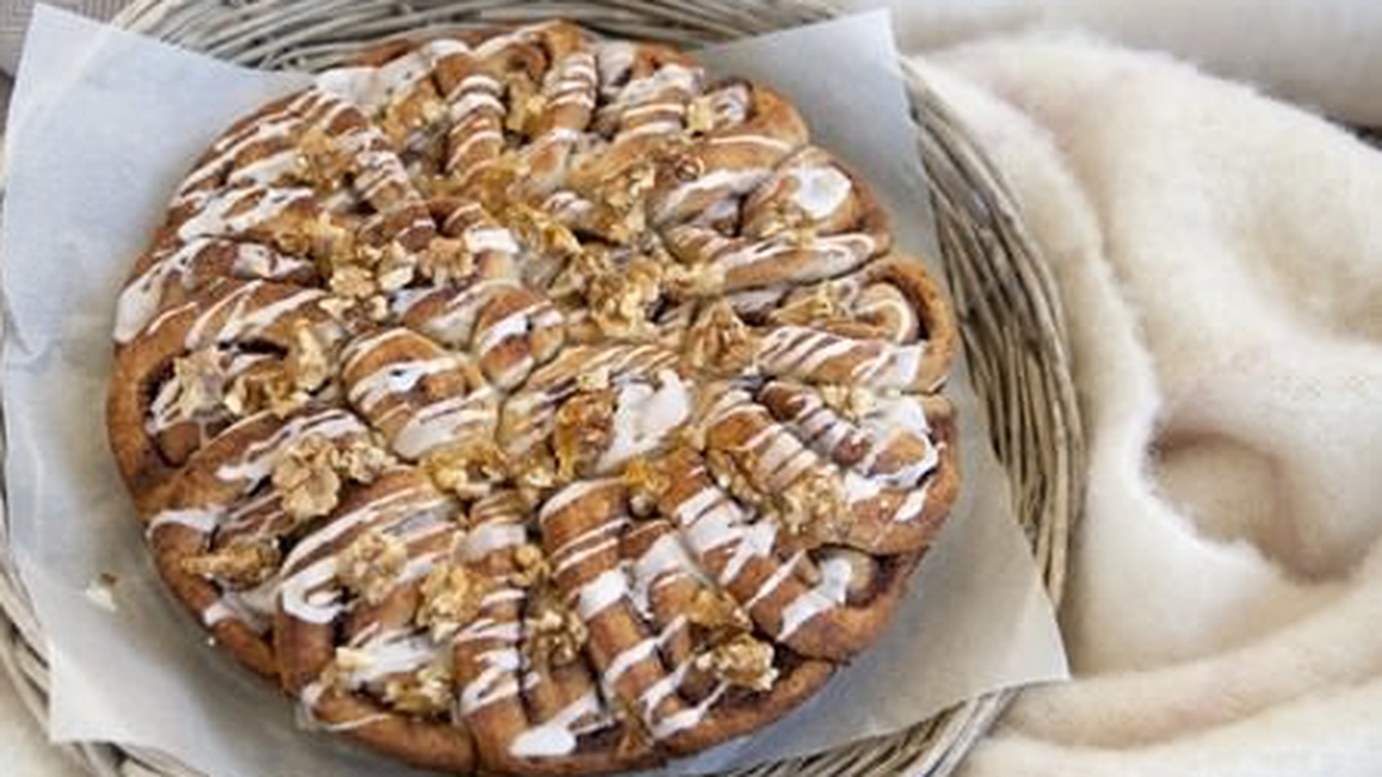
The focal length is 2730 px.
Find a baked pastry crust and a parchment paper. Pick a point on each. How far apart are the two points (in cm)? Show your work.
Baked pastry crust: at (535, 405), depth: about 85.8 cm
Parchment paper: at (94, 534), depth: about 87.1 cm
Gap in the image plane: about 14.7 cm
Depth gap = 87.1 - 85.8 = 1.3 cm
Total distance = sqrt(gap in the image plane^2 + depth gap^2) = sqrt(14.7^2 + 1.3^2) = 14.8 cm
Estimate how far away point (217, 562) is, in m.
0.824
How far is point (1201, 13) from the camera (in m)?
1.020
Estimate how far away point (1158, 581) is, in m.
0.867
